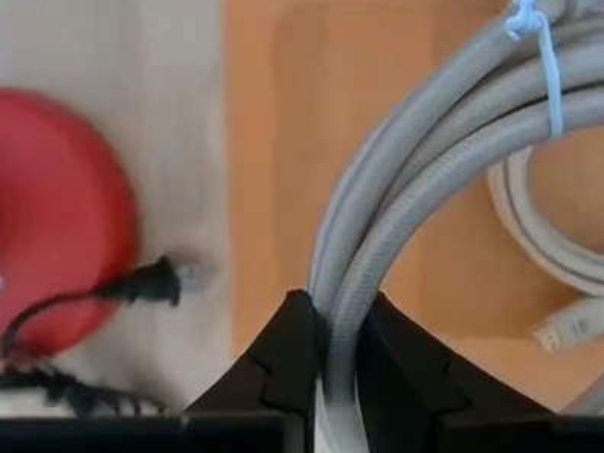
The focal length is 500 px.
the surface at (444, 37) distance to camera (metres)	0.226
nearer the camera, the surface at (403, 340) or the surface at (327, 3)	surface at (403, 340)
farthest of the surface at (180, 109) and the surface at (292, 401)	surface at (180, 109)
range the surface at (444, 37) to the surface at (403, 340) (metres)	0.185
